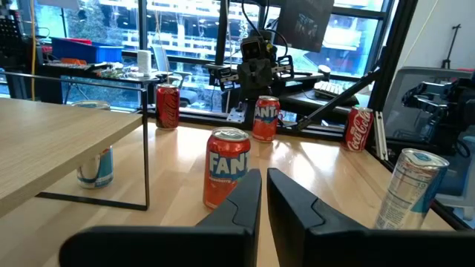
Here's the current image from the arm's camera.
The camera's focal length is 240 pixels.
Q: In image terms, is the blue-and-silver can at (421, 167) left of the end effector?
A: no
